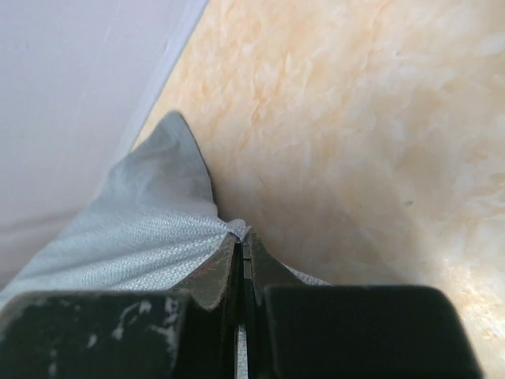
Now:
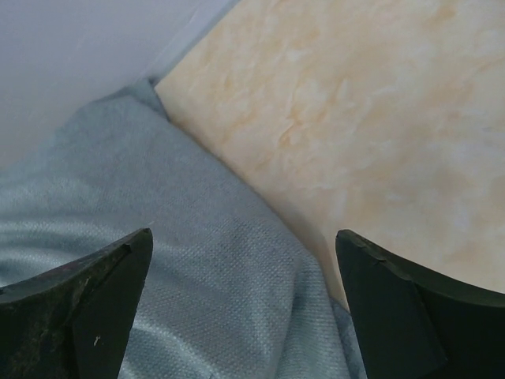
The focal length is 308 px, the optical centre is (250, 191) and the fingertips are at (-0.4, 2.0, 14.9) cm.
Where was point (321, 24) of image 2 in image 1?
[261, 16]
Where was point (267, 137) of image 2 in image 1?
[243, 120]
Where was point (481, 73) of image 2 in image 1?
[383, 11]
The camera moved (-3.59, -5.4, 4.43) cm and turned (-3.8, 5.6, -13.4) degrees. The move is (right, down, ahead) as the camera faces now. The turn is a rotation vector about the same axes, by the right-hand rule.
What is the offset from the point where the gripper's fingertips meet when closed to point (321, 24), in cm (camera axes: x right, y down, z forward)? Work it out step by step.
Same point in image 1: (261, 16)
Lens distortion: small
Without the rotation = (261, 16) rotated by (3.8, -5.6, 13.4) degrees = (275, -7)
Parallax in x = 275 − 321 = -46 px
Pixels from centre = 275 − 250 = 25 px
Depth = (focal length × move right − pixels from centre × move ahead) / parallax = (308 × (-3.59) − 25 × 4.43) / (-46) = (-1105.72 − 110.75) / (-46) = -1216.47 / (-46) = 26.4 cm
Right of the camera ≈ 6.2 cm
Down from the camera ≈ -14.5 cm
Offset = (right, down, depth) − fingertips = (6.2, -14.5, 26.4) − (-0.4, 2.0, 14.9) = (6.6, -16.5, 11.5) cm
Is that point where the fingertips would close? no
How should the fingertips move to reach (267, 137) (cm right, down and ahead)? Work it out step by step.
Same point in image 1: (243, 120)
Lens distortion: small
Without the rotation = (243, 120) rotated by (3.8, -5.6, 13.4) degrees = (232, 95)
Parallax in y = 95 − 137 = -42 px
Pixels from centre = 95 − 191 = -96 px
Depth = (focal length × move down − pixels from centre × move ahead) / parallax = (308 × (-5.4) − (-96) × 4.43) / (-42) = (-1663.2 − (-425.28)) / (-42) = -1237.92 / (-42) = 29.5 cm
Right of the camera = (x − centre x) × depth / focal length = (267 − 250) × 29.5 / 308 = 1.6 cm
Down from the camera = (y − centre y) × depth / focal length = (137 − 191) × 29.5 / 308 = -5.2 cm
Offset = (right, down, depth) − fingertips = (1.6, -5.2, 29.5) − (-0.4, 2.0, 14.9) = (2.0, -7.2, 14.6) cm
Is that point where the fingertips would close? no
